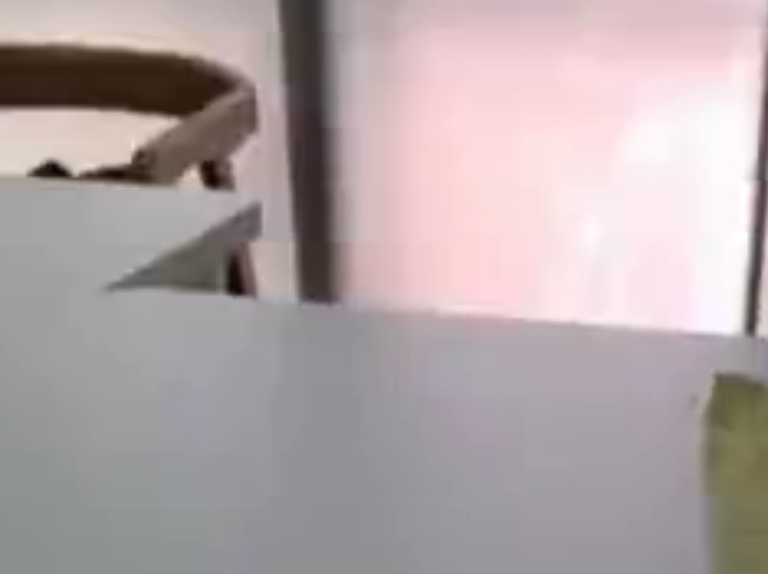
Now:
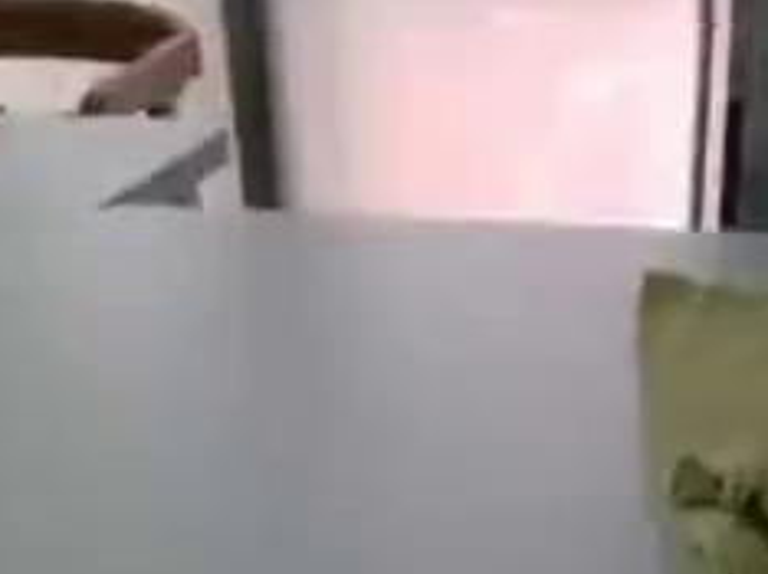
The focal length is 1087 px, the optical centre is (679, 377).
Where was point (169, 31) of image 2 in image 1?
[227, 87]
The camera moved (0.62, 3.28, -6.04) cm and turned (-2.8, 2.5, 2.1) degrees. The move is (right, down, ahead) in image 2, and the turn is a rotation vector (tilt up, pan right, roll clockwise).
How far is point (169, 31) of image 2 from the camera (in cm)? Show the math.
Match in image 1: (227, 87)
Lens distortion: small
Without the rotation = (227, 87) rotated by (2.8, -2.5, -2.1) degrees = (152, 41)
Disparity in x = 152 - 169 = -17 px
Pixels from centre = 152 - 679 = -527 px
Depth = (focal length * move right - pixels from centre * move ahead) / disparity = (1087 * 0.62 - (-527) * (-6.04)) / (-17) = (673.94 - 3183.08) / (-17) = -2509.14 / (-17) = 147.6 cm
